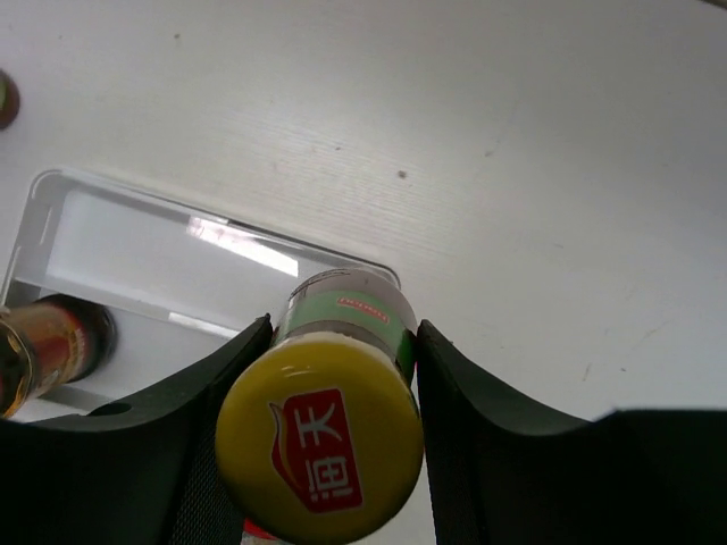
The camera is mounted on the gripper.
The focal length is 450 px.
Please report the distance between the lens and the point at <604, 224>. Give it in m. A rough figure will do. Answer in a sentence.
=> The camera depth at the point at <604, 224> is 0.37 metres.
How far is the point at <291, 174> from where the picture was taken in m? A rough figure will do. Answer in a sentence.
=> The point at <291, 174> sits 0.36 metres from the camera.
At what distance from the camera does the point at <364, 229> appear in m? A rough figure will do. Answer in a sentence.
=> The estimated depth of the point at <364, 229> from the camera is 0.36 metres.
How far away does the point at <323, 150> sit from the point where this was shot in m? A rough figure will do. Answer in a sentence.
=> Seen from the camera, the point at <323, 150> lies at a depth of 0.36 metres.
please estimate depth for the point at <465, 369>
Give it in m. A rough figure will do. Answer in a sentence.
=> The range from the camera to the point at <465, 369> is 0.10 metres.
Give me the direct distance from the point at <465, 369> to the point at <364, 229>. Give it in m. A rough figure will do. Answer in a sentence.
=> Measured point to point, the point at <465, 369> and the point at <364, 229> are 0.27 metres apart.
